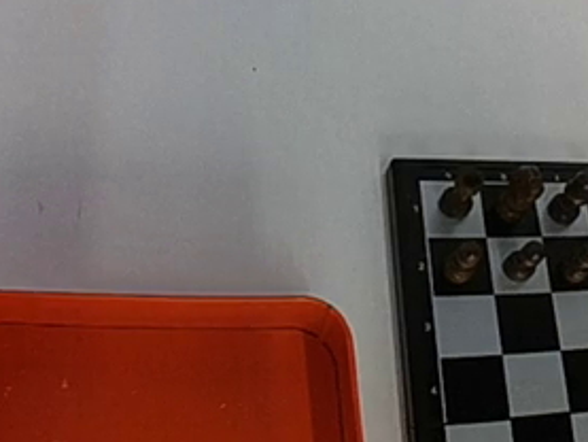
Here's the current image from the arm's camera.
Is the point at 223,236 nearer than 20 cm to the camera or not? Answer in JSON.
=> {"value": false}
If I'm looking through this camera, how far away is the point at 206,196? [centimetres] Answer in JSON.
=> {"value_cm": 38.3}
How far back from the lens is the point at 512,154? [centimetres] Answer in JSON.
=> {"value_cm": 40.8}
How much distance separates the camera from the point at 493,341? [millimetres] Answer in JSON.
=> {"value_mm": 345}
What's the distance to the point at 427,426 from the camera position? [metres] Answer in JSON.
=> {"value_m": 0.326}
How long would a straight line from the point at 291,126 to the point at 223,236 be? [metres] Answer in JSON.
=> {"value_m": 0.077}
